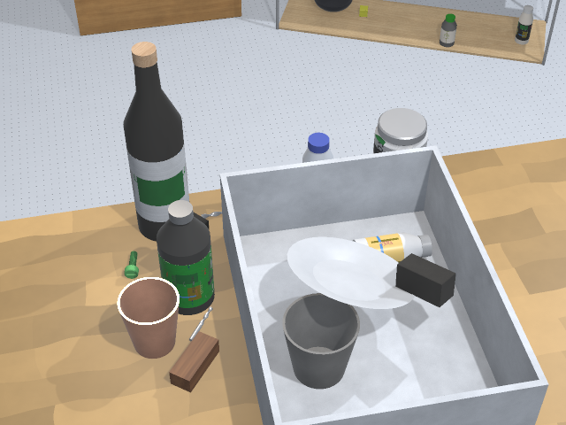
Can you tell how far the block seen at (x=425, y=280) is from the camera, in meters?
Approximately 1.147m.
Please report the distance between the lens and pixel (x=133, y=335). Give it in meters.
Somewhere near 1.167m.
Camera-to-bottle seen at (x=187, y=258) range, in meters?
It's about 1.176m away.
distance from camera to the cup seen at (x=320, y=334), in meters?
Estimated at 1.196m.
